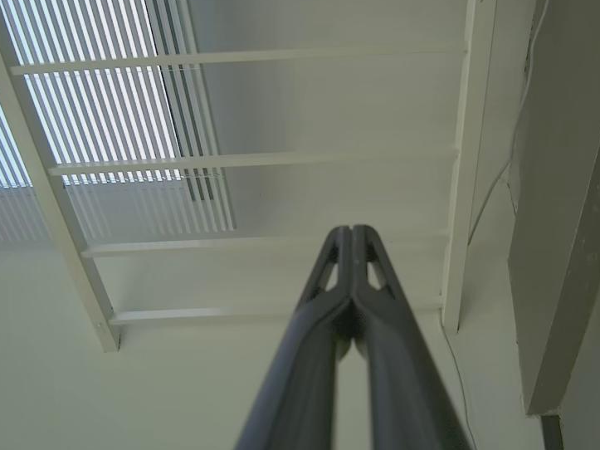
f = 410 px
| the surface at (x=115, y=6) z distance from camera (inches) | 30.5 |
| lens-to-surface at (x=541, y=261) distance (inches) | 31.9 |
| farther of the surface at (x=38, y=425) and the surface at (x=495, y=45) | surface at (x=38, y=425) |
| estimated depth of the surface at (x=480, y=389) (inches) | 37.2 |
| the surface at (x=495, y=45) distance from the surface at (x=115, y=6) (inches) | 30.6 |
